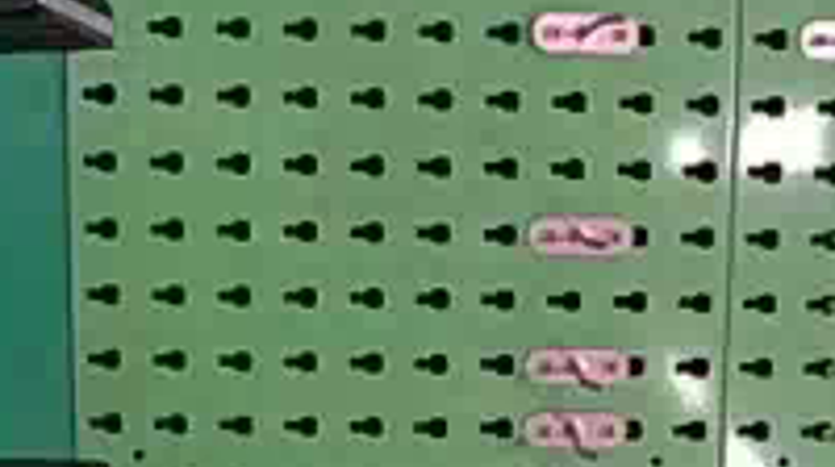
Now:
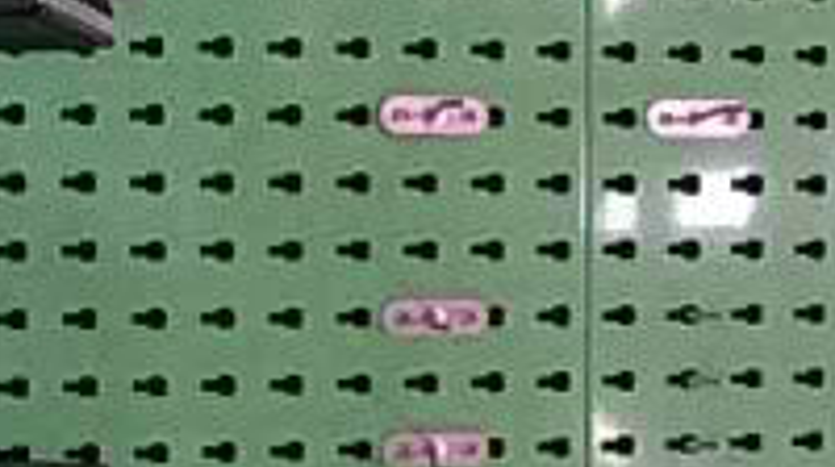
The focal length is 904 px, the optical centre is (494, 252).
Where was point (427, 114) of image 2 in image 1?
[578, 32]
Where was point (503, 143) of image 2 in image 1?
[652, 64]
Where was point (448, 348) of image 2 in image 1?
[592, 267]
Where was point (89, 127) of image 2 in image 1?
[243, 40]
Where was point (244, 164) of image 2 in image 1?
[394, 80]
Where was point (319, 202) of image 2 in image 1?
[468, 119]
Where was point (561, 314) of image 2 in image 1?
[705, 236]
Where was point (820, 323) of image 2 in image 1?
out of view
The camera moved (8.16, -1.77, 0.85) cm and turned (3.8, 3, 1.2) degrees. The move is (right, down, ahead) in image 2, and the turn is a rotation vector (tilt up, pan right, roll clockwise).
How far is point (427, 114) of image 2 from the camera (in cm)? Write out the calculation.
Same point in image 1: (578, 32)
Lens distortion: small
Corrected for the turn = (578, 32) rotated by (-3.8, -3, -1.2) degrees = (526, 94)
Disparity in x = 526 − 427 = 99 px
Pixels from centre = 526 − 494 = 32 px
Depth = (focal length × move right − pixels from centre × move ahead) ÷ disparity = (904 × 8.16 − 32 × 0.85) ÷ 99 = (7376.64 − 27.2) ÷ 99 = 7349.44 ÷ 99 = 74.2 cm
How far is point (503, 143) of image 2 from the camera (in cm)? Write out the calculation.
Same point in image 1: (652, 64)
Lens distortion: small
Corrected for the turn = (652, 64) rotated by (-3.8, -3, -1.2) degrees = (599, 124)
Disparity in x = 599 − 503 = 96 px
Pixels from centre = 599 − 494 = 105 px
Depth = (focal length × move right − pixels from centre × move ahead) ÷ disparity = (904 × 8.16 − 105 × 0.85) ÷ 96 = (7376.64 − 89.25) ÷ 96 = 7287.39 ÷ 96 = 75.9 cm
